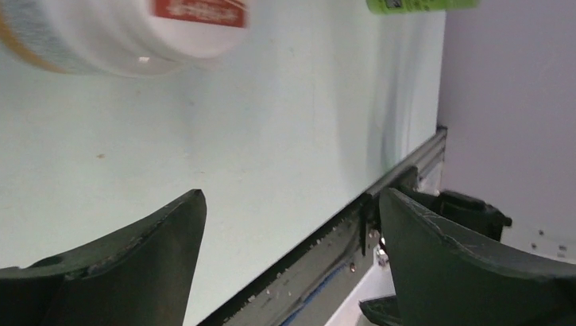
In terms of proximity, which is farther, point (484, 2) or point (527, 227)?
point (527, 227)

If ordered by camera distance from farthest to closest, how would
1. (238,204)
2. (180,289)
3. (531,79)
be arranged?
(531,79), (238,204), (180,289)

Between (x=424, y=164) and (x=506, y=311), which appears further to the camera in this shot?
(x=424, y=164)

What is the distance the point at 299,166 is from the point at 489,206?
27.7cm

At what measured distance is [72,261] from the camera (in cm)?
7.4

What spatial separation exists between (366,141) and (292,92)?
0.173m

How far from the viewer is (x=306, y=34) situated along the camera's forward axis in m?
0.291

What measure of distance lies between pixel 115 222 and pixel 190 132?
0.220 feet

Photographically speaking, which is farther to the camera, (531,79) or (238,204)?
(531,79)

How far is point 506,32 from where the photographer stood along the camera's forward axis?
615mm

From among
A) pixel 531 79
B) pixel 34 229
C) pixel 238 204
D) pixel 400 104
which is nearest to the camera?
pixel 34 229

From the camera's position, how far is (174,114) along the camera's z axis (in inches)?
8.07

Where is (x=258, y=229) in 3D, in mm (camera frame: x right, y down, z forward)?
(-24, 56, 289)

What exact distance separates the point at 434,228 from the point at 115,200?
162mm

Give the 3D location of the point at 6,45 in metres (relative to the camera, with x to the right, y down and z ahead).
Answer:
(-0.106, -0.044, 0.129)

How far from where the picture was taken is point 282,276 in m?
0.330

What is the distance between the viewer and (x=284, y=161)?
30.2cm

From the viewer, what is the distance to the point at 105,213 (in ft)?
0.600

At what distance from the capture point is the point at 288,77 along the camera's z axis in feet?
0.932

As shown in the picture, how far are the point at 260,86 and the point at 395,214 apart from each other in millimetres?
166

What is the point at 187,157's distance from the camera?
21.9 cm

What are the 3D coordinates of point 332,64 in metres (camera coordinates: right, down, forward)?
(0.044, -0.098, 0.334)
